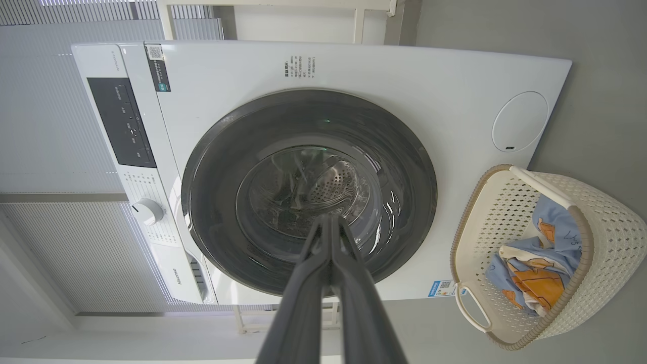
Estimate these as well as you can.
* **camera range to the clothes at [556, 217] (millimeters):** 393
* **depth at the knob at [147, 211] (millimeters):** 470
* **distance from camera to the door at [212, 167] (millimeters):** 410
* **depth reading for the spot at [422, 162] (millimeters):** 423
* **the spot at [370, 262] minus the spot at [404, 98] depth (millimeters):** 141
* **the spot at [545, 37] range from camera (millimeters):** 463
